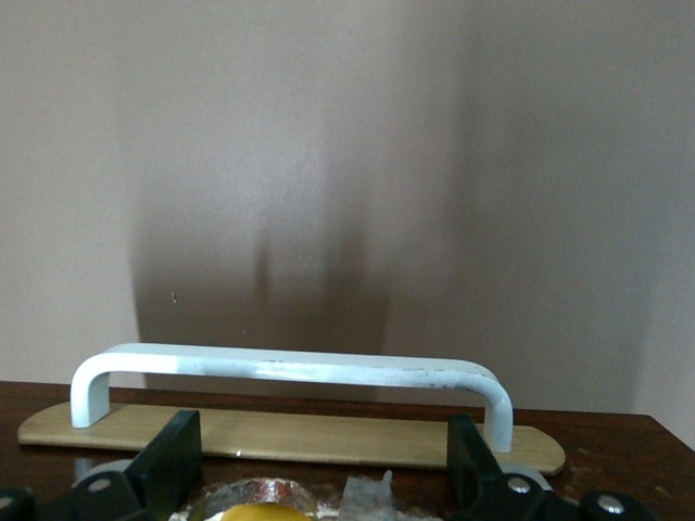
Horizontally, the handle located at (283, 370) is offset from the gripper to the left.
